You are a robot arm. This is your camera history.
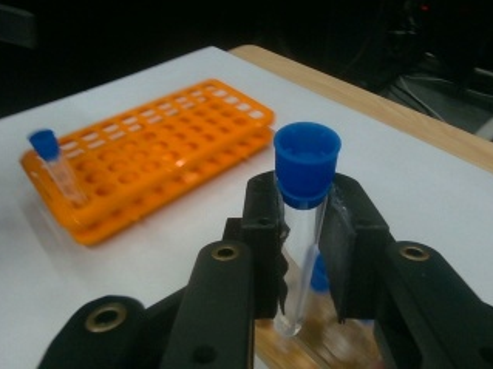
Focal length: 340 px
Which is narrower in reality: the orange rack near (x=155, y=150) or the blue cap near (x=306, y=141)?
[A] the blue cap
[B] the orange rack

A

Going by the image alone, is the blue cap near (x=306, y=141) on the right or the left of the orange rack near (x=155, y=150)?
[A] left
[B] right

B

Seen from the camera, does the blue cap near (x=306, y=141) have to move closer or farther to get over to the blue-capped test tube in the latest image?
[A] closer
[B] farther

B

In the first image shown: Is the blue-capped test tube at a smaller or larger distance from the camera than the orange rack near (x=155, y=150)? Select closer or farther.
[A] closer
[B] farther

A

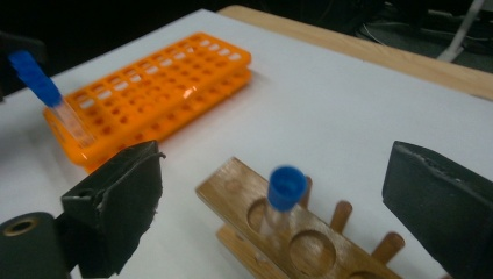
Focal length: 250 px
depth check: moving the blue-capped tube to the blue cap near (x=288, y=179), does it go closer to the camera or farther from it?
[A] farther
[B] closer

B

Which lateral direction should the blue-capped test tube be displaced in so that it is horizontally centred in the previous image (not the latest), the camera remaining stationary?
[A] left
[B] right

B

